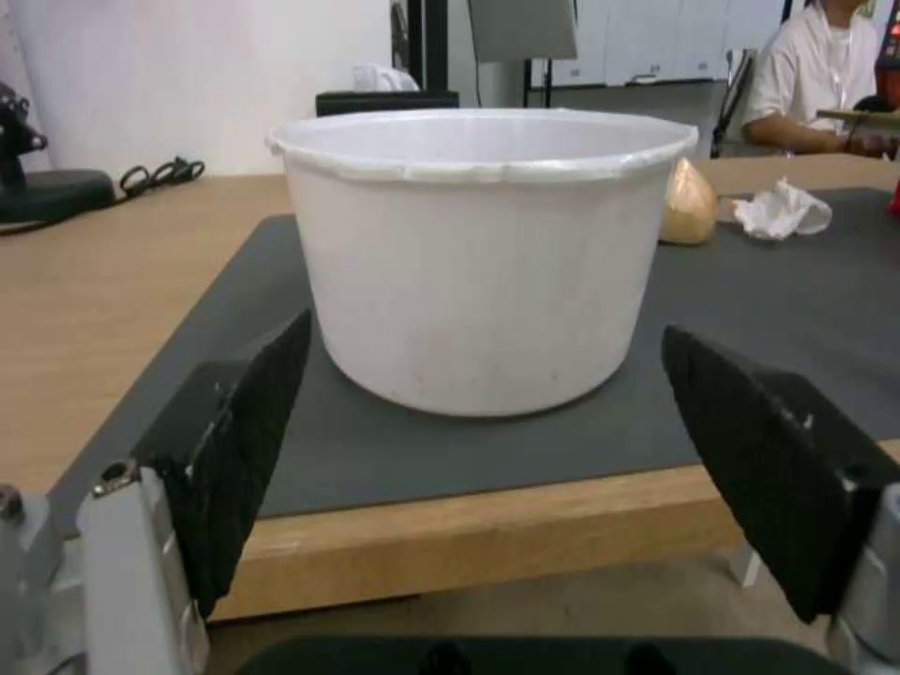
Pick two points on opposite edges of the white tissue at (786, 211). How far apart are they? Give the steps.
Physical size: about 7.5 cm
Edge pixels: (745, 231), (815, 198)
Size in the image = sqrt((815 - 745)^2 + (231 - 198)^2) = 77 px
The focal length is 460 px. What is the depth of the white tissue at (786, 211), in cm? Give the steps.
Depth = focal length * physical size / size in the image = 460 * 7.5 / 77 = 44.8 cm
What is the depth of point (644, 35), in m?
2.667
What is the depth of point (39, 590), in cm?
7.0
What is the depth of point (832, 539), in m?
0.073
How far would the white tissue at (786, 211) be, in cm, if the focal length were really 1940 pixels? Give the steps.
Depth = focal length * physical size / size in the image = 1940 * 7.5 / 77 = 189.0 cm
